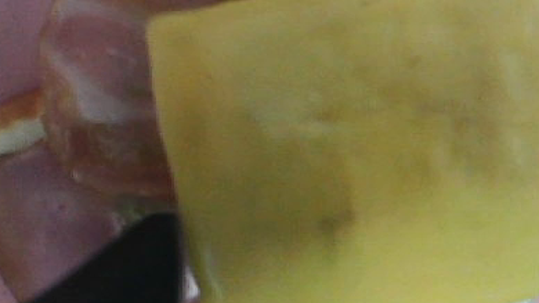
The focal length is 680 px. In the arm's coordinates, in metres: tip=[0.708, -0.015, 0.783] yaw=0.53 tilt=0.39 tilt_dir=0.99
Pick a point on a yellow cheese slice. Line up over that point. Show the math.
Yellow cheese slice: pixel (366, 180)
Where the gripper would land: (347, 241)
Gap right in the picture ≈ 0.004 m
Gap up in the picture ≈ 0.011 m
Picture right, in the arm's axes = (cos(yaw), sin(yaw)) = (cos(0.53), sin(0.53)) = (0.863, 0.506)
Picture up, in the arm's axes = (-sin(yaw), cos(yaw)) = (-0.506, 0.863)
Move = gap right × picture right + gap up × picture up = 0.004 × (0.863, 0.506) + 0.011 × (-0.506, 0.863) = (-0.002, 0.012) m
Target = tip + move = (0.708, -0.015) + (-0.002, 0.012) = (0.706, -0.003) m
Distance to move = √((-0.002)² + 0.012²) = 0.012 m
Already lined up (within 0.02 m)? 0.012 < 0.02, so yes
